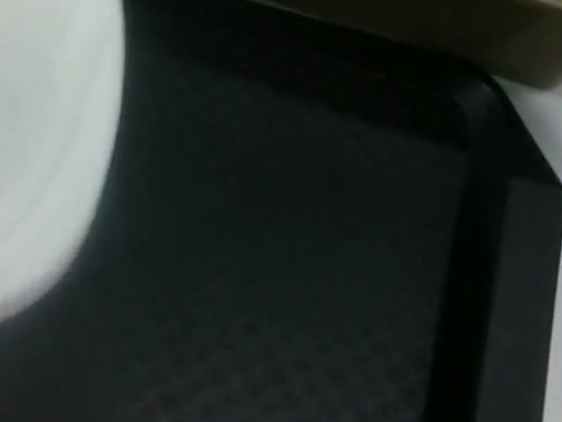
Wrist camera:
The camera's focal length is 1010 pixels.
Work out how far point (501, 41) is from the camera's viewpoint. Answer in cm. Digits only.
45.7
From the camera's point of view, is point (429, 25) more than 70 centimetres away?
No
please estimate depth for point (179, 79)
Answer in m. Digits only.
0.468
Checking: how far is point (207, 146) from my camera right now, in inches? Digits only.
17.8
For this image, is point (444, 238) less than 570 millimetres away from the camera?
Yes
